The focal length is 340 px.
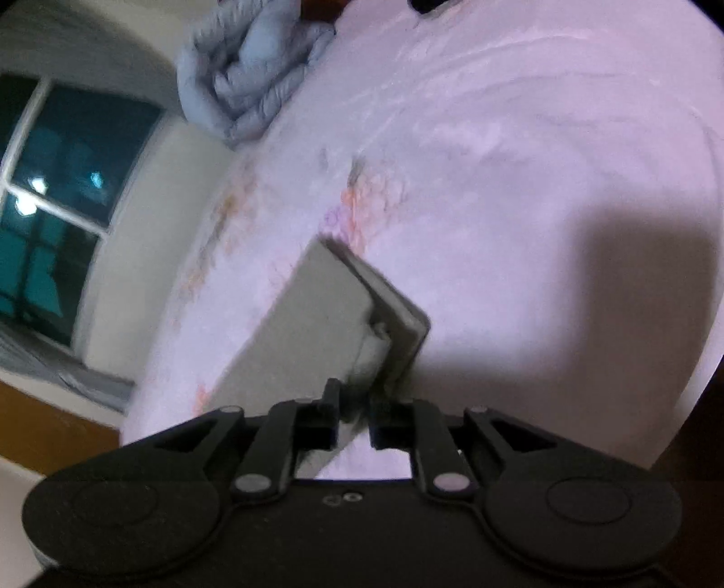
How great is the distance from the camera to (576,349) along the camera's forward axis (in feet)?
0.304

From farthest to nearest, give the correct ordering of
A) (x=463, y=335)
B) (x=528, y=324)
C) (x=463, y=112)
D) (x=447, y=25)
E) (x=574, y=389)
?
(x=447, y=25), (x=463, y=112), (x=463, y=335), (x=528, y=324), (x=574, y=389)

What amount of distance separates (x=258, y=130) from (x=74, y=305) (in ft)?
5.438

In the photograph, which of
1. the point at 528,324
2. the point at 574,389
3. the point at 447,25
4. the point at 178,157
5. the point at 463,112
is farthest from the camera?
the point at 178,157

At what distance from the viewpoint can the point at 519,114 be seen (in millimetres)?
142

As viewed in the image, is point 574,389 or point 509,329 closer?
point 574,389

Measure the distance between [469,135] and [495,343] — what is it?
0.123 meters

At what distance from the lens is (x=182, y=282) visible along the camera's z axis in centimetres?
91.2

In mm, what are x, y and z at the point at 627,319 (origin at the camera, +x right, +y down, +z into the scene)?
(85, 3, 82)

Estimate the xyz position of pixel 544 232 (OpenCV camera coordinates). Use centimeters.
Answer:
(7.3, -3.0, 11.5)

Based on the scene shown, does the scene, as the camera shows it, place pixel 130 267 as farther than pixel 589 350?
Yes

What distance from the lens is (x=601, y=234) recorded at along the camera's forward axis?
0.314ft

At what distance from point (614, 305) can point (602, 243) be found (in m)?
0.024

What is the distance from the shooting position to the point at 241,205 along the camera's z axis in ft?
1.923

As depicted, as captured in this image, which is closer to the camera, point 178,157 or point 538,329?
point 538,329

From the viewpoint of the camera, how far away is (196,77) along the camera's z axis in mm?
584

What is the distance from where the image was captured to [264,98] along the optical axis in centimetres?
70.2

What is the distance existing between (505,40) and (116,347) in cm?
214.5

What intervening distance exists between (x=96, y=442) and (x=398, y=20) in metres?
2.639

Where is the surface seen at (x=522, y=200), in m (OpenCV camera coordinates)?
(0.071, -0.047, 0.127)

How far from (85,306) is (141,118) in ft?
3.596

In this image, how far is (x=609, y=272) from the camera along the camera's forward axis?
0.090 metres

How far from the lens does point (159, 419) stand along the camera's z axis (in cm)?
57.1
